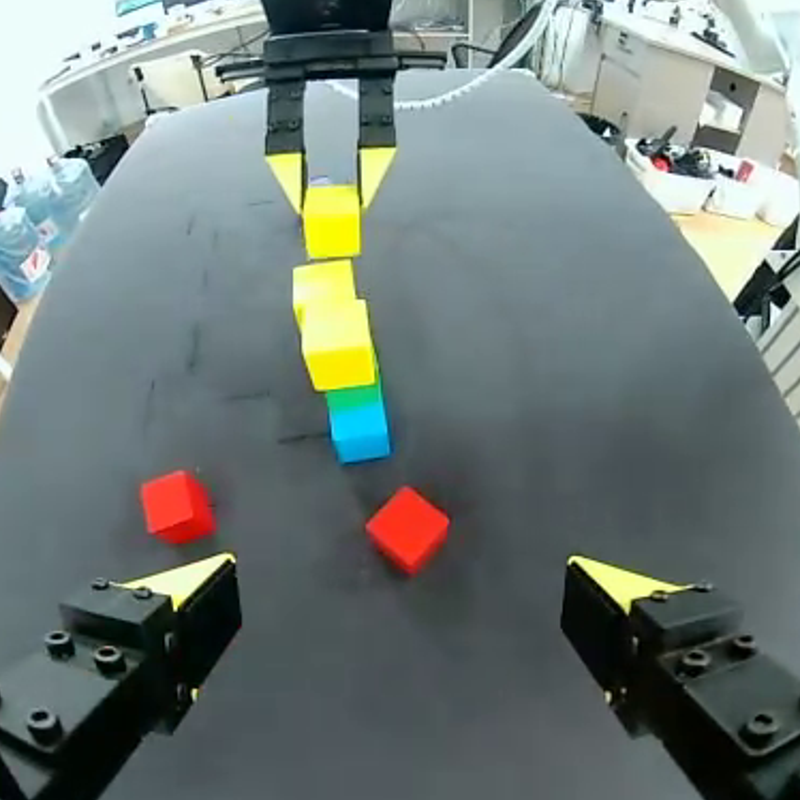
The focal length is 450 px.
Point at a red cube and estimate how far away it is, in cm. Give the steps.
Location: (409, 527)
Edges: (386, 506), (433, 553)
Span in the image = sqrt((433 - 386)**2 + (553 - 506)**2) = 66 px
True span ~ 3.3 cm
Distance from the camera = focal length * true span / span in the image = 450 * 3.3 / 66 = 22.5 cm
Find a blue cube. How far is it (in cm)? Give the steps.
Location: (358, 426)
Edges: (331, 436), (388, 428)
Span in the image = sqrt((388 - 331)**2 + (436 - 428)**2) = 58 px
True span ~ 3.1 cm
Distance from the camera = focal length * true span / span in the image = 450 * 3.1 / 58 = 24.1 cm
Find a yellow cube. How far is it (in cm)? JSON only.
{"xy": [328, 206], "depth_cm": 22.9}
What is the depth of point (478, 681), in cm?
19.6
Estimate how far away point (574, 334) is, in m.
0.31
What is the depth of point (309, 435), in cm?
27.5
